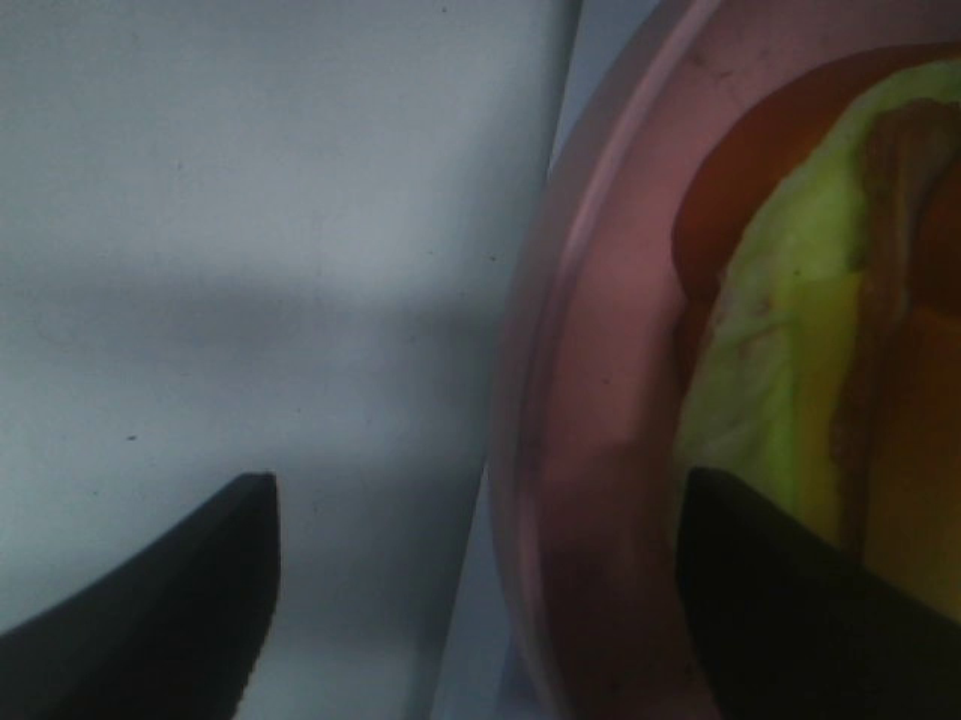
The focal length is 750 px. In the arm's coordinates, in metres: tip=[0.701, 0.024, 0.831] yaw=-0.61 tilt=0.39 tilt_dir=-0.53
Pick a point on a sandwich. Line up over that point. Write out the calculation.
Sandwich: at (781, 345)
Spot straight below the gripper: (480, 526)
Error right in the picture ≈ 0.053 m
Error up in the picture ≈ 0.025 m
Picture right, in the arm's axes = (cos(yaw), sin(yaw)) = (cos(-0.61), sin(-0.61)) = (0.820, -0.573)
Picture up, in the arm's axes = (-sin(yaw), cos(yaw)) = (0.573, 0.820)
Move = error right × picture right + error up × picture up = 0.053 × (0.820, -0.573) + 0.025 × (0.573, 0.820) = (0.058, -0.010) m
Goal = tip + move = (0.701, 0.024) + (0.058, -0.010) = (0.759, 0.014) m
Length of the move = √(0.058² + (-0.010)²) = 0.059 m
Lined up to begin with (within 0.02 m)? 0.059 ≥ 0.02, so no
